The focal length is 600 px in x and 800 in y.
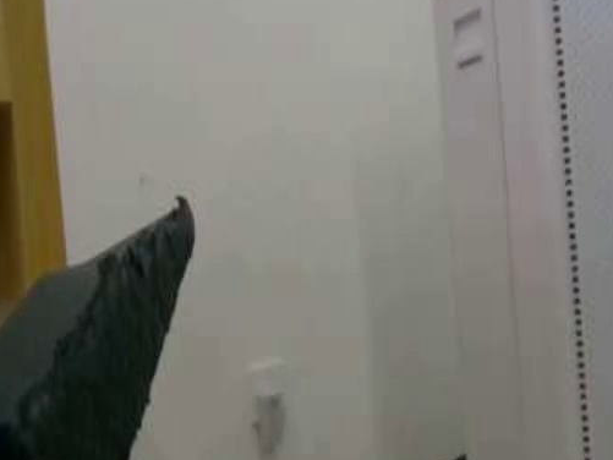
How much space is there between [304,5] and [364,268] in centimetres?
45.5

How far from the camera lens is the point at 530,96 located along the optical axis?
894 mm

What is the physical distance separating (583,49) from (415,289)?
2.187ft

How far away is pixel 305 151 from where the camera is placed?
4.216 feet

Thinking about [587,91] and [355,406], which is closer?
[587,91]

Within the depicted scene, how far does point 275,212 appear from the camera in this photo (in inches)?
49.00

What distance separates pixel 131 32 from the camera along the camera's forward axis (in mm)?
1096

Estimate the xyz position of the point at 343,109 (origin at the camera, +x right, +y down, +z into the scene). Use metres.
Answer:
(0.085, -0.203, 1.337)

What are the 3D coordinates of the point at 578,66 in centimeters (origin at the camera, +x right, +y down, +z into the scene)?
(42.2, -19.1, 87.5)

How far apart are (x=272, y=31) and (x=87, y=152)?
0.409m

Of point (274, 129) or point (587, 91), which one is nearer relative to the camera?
point (587, 91)

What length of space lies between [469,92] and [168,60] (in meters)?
0.549

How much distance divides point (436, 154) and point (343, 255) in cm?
34.7

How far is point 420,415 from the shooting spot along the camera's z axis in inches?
57.44

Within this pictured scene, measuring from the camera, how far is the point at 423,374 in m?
1.459

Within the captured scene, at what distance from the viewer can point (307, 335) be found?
1.281 m

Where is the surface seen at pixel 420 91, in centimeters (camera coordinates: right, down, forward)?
(28.7, -26.1, 146.6)

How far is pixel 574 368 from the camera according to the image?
884 mm

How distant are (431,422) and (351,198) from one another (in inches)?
19.30

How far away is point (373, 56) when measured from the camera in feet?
4.559
